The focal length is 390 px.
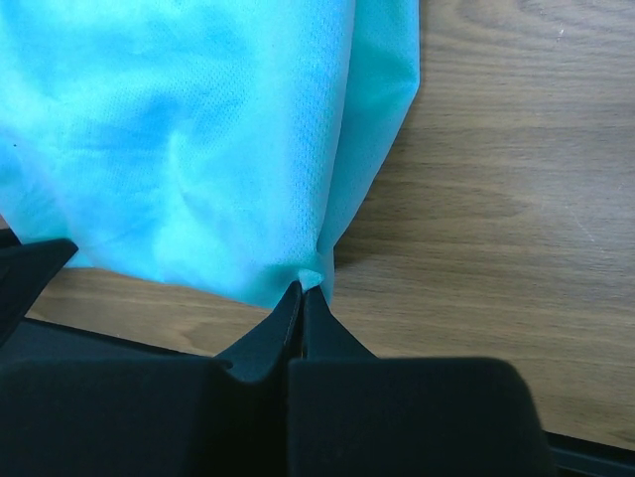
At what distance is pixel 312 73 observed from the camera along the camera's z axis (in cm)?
13.3

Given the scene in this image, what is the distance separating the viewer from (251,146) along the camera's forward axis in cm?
15.7

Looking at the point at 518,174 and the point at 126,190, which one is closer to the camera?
the point at 518,174

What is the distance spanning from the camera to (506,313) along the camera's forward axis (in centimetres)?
17.7

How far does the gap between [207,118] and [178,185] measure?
0.038 meters

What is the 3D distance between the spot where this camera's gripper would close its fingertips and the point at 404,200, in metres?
0.064

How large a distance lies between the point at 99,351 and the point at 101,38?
0.222 m

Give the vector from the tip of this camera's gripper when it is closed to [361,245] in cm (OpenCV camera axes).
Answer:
(2.6, -1.7, 4.2)

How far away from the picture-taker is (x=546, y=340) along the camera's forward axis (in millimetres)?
175

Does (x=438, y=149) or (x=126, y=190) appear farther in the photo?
(x=126, y=190)

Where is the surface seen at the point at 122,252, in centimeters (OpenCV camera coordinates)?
(-11.5, 0.7, 22.4)

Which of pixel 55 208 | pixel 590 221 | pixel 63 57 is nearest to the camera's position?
pixel 590 221

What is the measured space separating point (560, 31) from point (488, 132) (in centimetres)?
4.0

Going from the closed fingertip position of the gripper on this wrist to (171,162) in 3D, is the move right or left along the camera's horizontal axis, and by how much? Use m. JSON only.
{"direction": "left", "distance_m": 0.065}

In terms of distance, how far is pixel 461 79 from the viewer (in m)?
0.152

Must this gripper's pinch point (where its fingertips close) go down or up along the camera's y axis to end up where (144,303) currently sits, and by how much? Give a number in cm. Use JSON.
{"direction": "down", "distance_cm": 2.3}

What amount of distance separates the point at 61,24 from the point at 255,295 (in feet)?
0.507

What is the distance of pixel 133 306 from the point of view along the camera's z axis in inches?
10.47

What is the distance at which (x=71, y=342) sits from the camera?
0.989 feet

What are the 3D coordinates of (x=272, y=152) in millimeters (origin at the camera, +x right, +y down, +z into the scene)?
(-18, -33, 146)

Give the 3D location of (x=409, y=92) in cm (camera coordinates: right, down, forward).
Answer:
(3.6, -5.9, 15.5)

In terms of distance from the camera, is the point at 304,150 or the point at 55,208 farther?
the point at 55,208

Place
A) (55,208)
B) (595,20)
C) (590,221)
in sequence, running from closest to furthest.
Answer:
(595,20), (590,221), (55,208)

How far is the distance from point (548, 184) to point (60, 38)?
0.743 ft

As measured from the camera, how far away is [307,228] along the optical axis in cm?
14.0

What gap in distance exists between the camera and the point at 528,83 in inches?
5.70
